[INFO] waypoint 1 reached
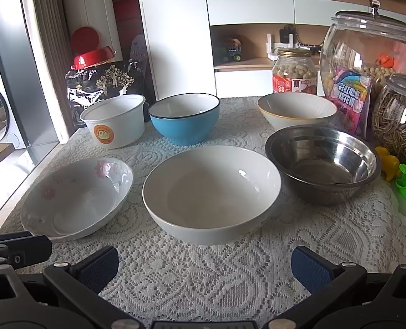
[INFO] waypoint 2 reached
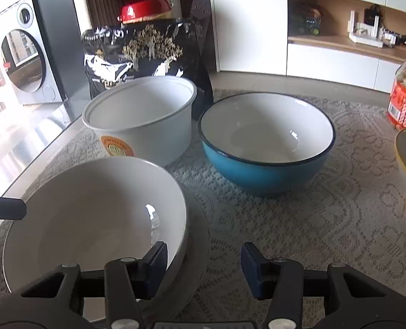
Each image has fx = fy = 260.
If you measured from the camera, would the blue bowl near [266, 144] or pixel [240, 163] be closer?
pixel [240, 163]
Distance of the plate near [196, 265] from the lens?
183 millimetres
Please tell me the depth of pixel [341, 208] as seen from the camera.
259 millimetres
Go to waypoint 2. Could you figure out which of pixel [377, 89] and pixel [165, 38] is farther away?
pixel [377, 89]
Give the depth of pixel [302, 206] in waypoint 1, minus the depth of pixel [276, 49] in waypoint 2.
-1147 millimetres
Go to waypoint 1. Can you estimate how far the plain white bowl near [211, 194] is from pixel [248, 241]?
87 millimetres
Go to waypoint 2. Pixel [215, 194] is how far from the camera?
295 millimetres
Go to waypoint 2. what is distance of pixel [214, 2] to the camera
1404 millimetres
